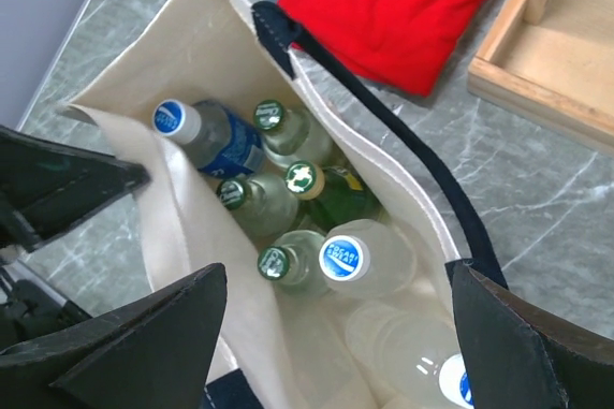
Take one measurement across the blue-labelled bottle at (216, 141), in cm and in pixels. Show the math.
Actual span ≈ 10.3 cm
Edge pixels: (162, 103), (257, 170)
Apparent span = √((257 − 162)² + (170 − 103)²) = 116 px
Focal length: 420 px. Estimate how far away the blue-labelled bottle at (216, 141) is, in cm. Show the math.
Distance = focal length × actual span / apparent span = 420 × 10.3 / 116 = 37.3 cm
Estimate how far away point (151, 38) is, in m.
0.272
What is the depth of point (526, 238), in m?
0.445
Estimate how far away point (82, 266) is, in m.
0.574
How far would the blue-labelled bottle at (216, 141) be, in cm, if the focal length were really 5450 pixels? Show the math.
Distance = focal length × actual span / apparent span = 5450 × 10.3 / 116 = 483.9 cm
